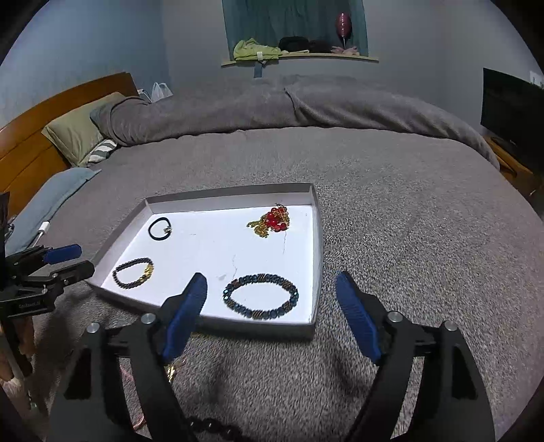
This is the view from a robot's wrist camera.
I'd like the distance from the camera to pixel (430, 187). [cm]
28.8 cm

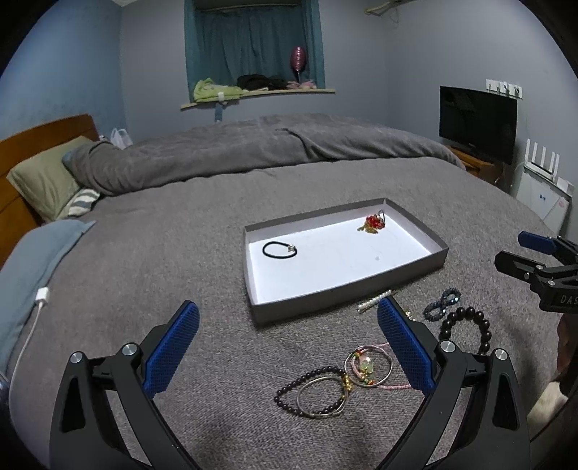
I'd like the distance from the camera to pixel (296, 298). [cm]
23.9 cm

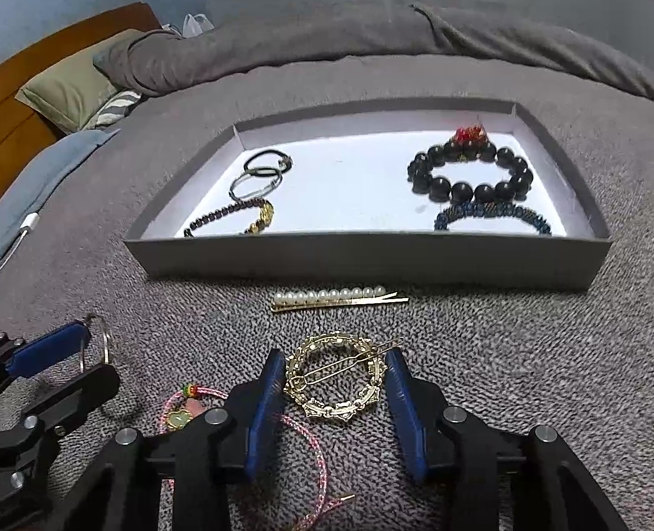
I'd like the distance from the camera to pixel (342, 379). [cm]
12.4 cm

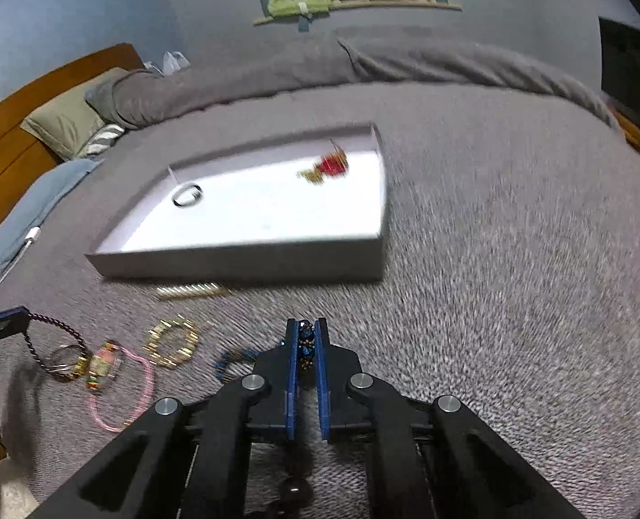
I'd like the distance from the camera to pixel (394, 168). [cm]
26.6 cm

